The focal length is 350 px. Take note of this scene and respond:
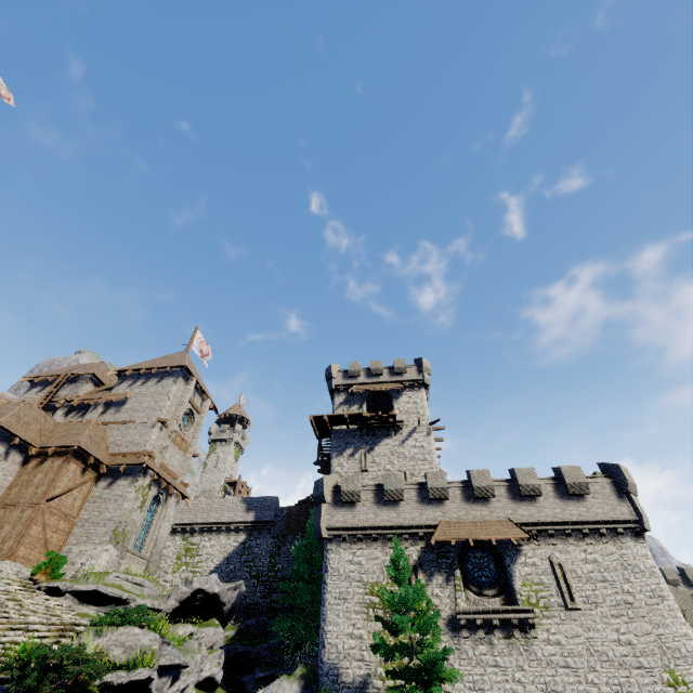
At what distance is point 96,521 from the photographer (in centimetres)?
2255

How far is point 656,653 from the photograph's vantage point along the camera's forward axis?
17.7 meters

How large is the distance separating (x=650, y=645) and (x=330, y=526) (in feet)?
58.6

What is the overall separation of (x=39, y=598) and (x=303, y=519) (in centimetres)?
2325

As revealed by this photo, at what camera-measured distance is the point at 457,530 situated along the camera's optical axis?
21844mm

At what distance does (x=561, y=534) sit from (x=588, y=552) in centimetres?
154

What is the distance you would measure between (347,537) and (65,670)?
51.5 feet

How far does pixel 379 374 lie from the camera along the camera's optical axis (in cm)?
3812

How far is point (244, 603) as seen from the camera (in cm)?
3234

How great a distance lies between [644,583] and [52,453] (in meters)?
36.8

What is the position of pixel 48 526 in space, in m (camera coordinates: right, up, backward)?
(-17.88, -10.80, -20.77)

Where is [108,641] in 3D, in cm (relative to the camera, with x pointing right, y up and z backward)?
(-827, -1027, -1206)

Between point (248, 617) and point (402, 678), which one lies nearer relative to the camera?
point (402, 678)

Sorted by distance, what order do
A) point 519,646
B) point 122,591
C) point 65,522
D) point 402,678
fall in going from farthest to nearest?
point 65,522 → point 122,591 → point 519,646 → point 402,678

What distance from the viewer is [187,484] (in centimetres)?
2980

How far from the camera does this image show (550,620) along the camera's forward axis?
1900 cm

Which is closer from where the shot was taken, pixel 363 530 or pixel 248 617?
pixel 363 530

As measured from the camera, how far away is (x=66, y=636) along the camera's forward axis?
35.0 feet

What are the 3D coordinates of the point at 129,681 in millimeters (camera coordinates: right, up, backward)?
(-7117, -10987, -11359)

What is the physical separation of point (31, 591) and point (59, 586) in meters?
1.07

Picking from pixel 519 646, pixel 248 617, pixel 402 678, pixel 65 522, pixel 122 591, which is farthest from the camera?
pixel 248 617

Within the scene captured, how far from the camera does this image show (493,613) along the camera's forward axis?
19.2 m

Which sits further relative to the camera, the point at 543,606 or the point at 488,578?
the point at 488,578
